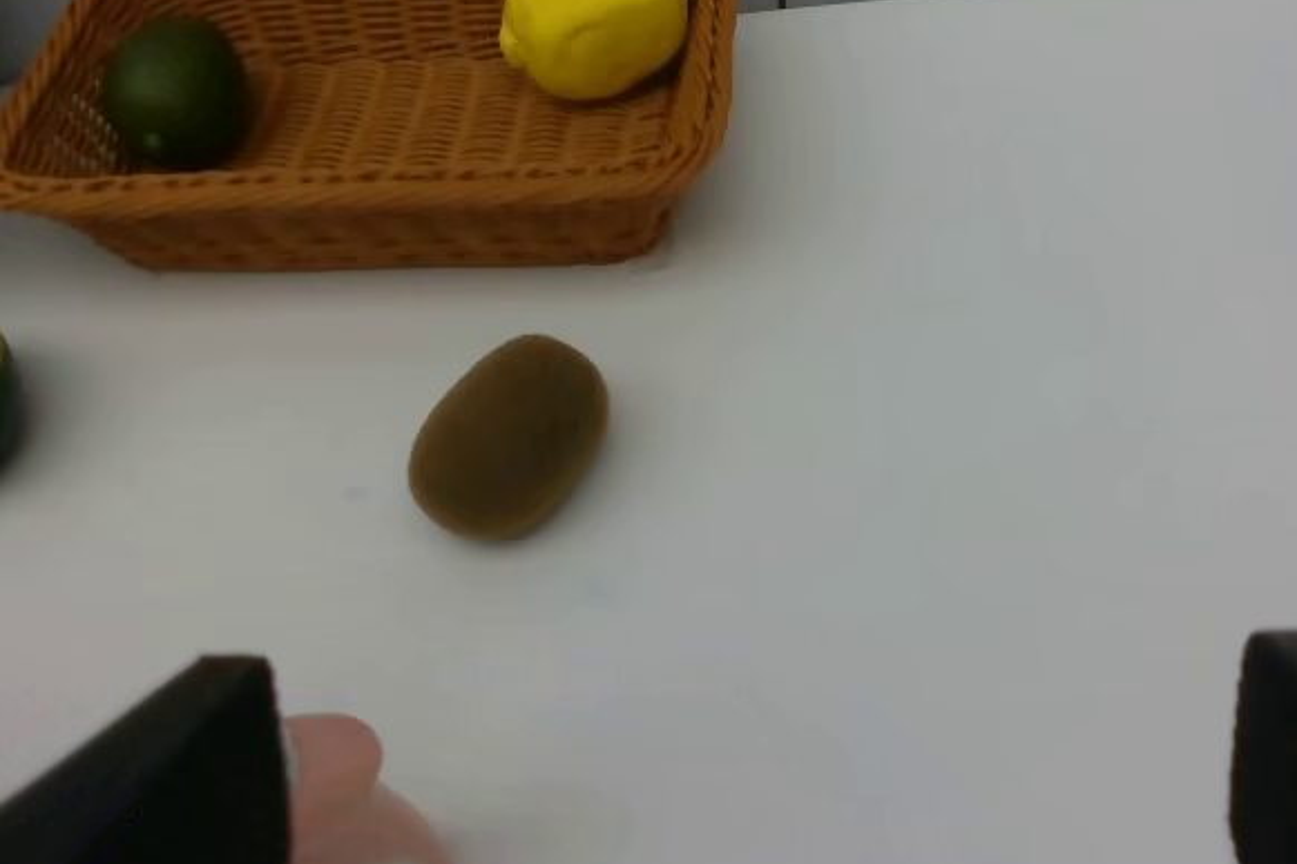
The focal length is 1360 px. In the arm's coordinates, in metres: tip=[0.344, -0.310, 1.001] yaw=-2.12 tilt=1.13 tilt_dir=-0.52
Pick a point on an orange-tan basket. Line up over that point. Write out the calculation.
Orange-tan basket: at (380, 206)
Going straight down, the gripper lands: below the image
Offset right in the image ≈ -0.129 m
Offset up in the image ≈ 0.329 m
Image right, in the arm's axes = (cos(yaw), sin(yaw)) = (cos(-2.12), sin(-2.12)) = (-0.522, -0.853)
Image up, in the arm's axes = (-sin(yaw), cos(yaw)) = (0.853, -0.522)
Move = offset right · image right + offset up · image up = -0.129 · (-0.522, -0.853) + 0.329 · (0.853, -0.522) = (0.348, -0.062) m
Target = tip + move = (0.344, -0.310) + (0.348, -0.062) = (0.692, -0.372) m
Length of the move = √(0.348² + (-0.062)²) = 0.353 m
Already lined up (within 0.02 m)? 0.353 ≥ 0.02, so no
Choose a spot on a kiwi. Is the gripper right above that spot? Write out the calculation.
Kiwi: at (510, 436)
Going straight down, the gripper lands: below the image
Offset right in the image ≈ -0.075 m
Offset up in the image ≈ 0.231 m
Image right, in the arm's axes = (cos(yaw), sin(yaw)) = (cos(-2.12), sin(-2.12)) = (-0.522, -0.853)
Image up, in the arm's axes = (-sin(yaw), cos(yaw)) = (0.853, -0.522)
Move = offset right · image right + offset up · image up = -0.075 · (-0.522, -0.853) + 0.231 · (0.853, -0.522) = (0.236, -0.057) m
Target = tip + move = (0.344, -0.310) + (0.236, -0.057) = (0.580, -0.367) m
Length of the move = √(0.236² + (-0.057)²) = 0.243 m
Lined up (within 0.02 m)? 0.243 ≥ 0.02, so no
